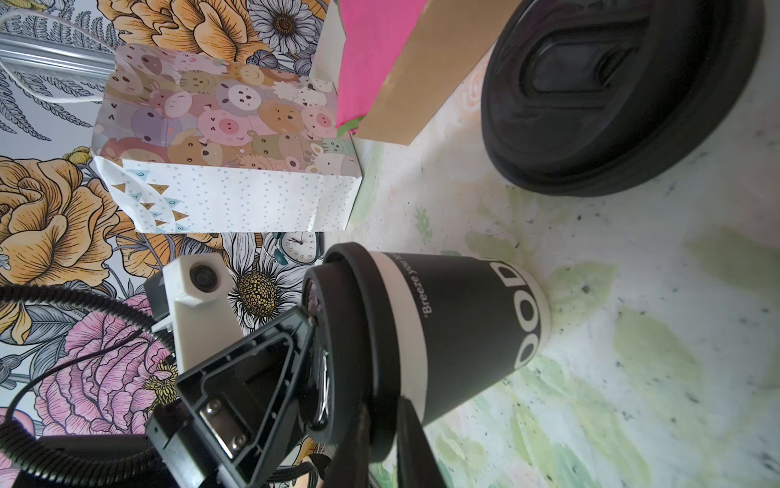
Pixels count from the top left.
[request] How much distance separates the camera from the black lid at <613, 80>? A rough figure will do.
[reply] That's 0.09 m.
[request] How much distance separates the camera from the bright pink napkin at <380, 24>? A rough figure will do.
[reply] That's 0.22 m.
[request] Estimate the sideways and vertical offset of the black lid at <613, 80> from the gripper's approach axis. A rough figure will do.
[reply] Move 0.08 m to the right and 0.10 m up.
